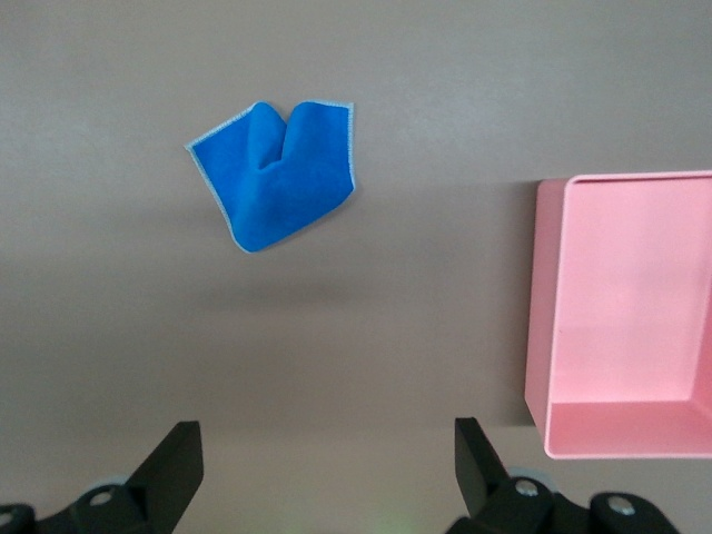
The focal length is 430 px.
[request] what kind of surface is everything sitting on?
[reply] Plain, smooth grey surface
[request] Give me the depth of the spot at pixel (x=325, y=109).
[reply] about 0.499 m
[request] Report the depth value at the pink bin @ (x=540, y=300).
[reply] about 0.511 m
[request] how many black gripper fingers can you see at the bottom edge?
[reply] There are two black gripper fingers.
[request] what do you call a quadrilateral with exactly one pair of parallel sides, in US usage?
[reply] A trapezoid
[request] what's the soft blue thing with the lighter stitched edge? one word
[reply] Cloth
